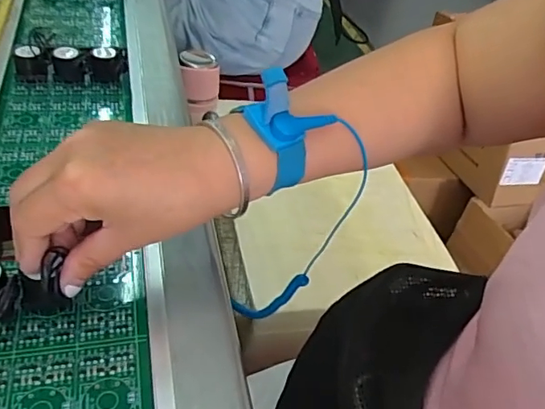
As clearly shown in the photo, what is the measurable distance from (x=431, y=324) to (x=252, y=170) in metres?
0.194

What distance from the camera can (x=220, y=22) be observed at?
1020 millimetres

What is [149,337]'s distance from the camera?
0.292m

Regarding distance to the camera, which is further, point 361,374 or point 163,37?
point 163,37

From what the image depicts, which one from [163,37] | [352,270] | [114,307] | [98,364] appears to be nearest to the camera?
[98,364]

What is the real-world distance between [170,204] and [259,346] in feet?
1.266

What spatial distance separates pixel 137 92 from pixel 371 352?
0.992 feet

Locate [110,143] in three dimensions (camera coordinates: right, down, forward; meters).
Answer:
(-0.079, -0.030, 0.254)

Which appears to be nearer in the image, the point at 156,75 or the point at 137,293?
the point at 137,293

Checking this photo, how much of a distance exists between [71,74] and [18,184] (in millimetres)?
240

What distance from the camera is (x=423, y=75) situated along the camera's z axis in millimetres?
329

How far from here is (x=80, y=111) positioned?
17.63 inches

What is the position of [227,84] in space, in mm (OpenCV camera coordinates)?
(-99, -260, 1128)

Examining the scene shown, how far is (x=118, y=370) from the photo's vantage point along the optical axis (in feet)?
0.911

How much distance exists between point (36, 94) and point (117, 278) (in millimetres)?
223

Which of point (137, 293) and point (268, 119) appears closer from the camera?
point (268, 119)

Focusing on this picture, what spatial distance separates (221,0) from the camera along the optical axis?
1026 mm

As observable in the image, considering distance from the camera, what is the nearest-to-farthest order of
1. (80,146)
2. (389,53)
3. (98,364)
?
(80,146), (98,364), (389,53)

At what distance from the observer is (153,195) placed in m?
0.254

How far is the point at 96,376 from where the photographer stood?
10.76 inches

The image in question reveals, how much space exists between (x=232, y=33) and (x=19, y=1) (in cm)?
50.9

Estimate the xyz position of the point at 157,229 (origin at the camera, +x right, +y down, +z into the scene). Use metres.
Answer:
(-0.060, 0.013, 0.267)

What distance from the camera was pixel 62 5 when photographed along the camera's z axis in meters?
0.598
